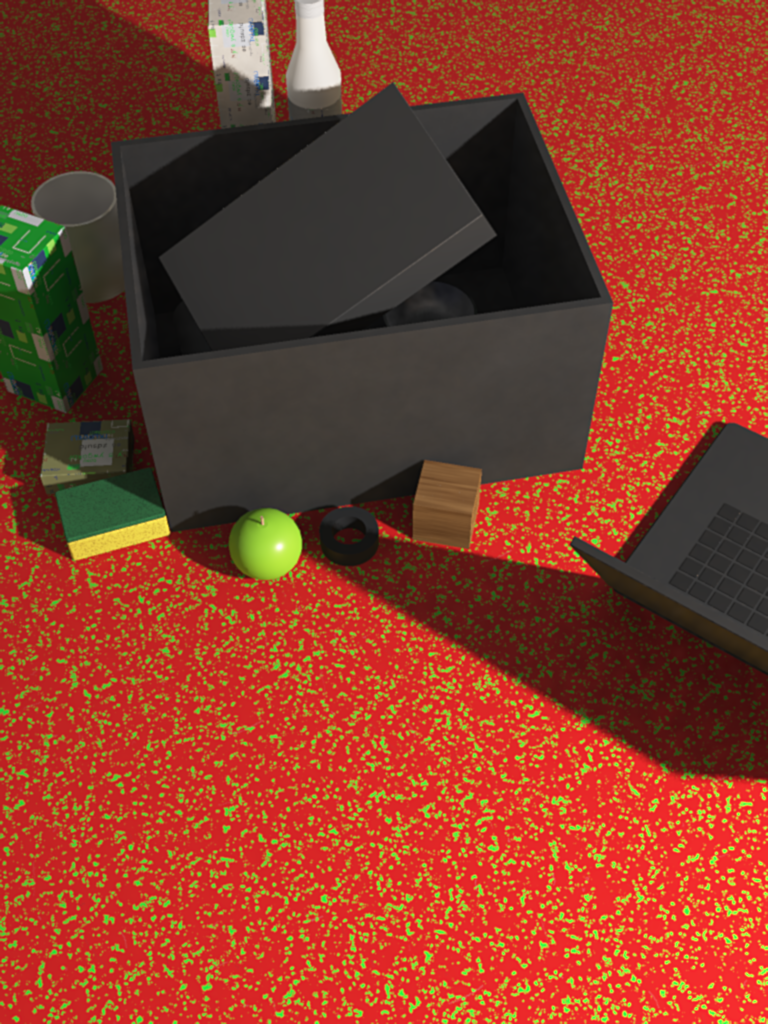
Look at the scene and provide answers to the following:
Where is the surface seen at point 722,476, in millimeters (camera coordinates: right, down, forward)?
(323, -34, 1220)

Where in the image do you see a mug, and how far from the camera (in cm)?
(89, 237), 131.9 cm

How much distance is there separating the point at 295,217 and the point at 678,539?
17.80 inches

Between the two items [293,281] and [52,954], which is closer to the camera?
[52,954]

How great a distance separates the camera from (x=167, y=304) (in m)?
1.363

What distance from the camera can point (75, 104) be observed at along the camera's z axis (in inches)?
63.16

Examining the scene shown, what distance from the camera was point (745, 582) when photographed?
1.146m

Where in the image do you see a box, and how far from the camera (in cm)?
(330, 234), 109.9 cm

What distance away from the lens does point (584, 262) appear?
1103 mm

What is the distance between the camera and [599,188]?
1498 millimetres

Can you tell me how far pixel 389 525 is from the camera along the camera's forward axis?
3.944 feet

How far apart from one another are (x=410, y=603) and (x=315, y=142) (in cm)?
41.5

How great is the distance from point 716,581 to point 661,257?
0.445m

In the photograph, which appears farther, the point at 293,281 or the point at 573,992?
the point at 293,281

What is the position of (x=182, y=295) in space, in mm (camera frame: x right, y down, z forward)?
(-179, -193, 1137)

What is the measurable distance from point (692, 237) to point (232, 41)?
555 millimetres

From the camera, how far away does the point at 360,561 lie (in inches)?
46.10

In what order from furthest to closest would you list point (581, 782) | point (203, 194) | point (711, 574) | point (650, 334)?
point (650, 334) → point (203, 194) → point (711, 574) → point (581, 782)

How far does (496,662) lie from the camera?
1.111m
